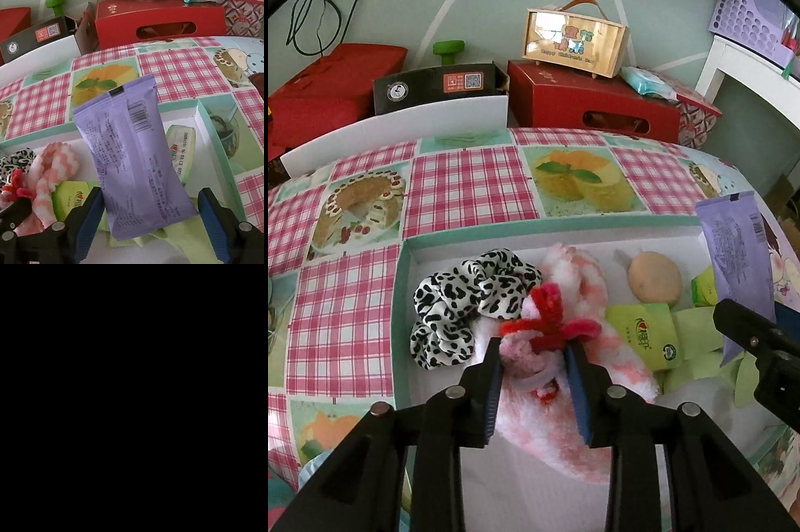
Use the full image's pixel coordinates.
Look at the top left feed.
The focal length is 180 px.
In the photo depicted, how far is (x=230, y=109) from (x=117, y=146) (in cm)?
18.0

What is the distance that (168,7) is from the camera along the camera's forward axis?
36.0 cm

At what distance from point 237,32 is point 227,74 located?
35.7 centimetres

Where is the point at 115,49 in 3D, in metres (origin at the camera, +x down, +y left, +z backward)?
(-0.163, 0.035, -0.335)

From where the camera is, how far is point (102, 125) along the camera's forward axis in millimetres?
117

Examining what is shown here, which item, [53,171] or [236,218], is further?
[53,171]

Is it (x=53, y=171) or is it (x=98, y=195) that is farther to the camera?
(x=53, y=171)

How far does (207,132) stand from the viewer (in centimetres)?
18.9

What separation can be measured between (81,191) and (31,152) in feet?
0.302

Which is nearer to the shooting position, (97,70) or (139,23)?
(97,70)

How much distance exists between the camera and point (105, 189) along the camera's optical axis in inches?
4.52

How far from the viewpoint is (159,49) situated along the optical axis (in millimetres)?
311

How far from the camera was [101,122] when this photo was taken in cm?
11.8

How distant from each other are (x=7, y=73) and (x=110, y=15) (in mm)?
294

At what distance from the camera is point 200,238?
11.1 cm

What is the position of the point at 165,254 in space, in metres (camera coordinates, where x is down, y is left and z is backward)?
(0.113, -0.029, -0.140)

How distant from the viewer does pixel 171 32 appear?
1.292 feet
